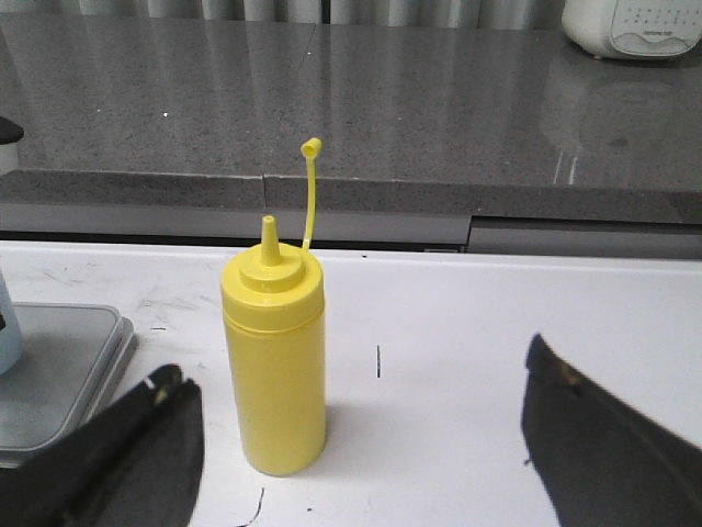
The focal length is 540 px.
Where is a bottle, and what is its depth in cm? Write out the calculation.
Position in the image: (275, 374)
Edge pixels: (223, 309), (325, 306)
Size in the image = sqrt((325 - 223)**2 + (309 - 306)**2) = 102 px
Actual size ~ 5.9 cm
Distance = focal length * actual size / size in the image = 540 * 5.9 / 102 = 31.2 cm
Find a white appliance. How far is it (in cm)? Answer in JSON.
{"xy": [631, 26], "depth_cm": 81.7}
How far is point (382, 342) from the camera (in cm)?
50.0
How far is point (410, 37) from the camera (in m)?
0.97
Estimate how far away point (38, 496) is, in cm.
6.3
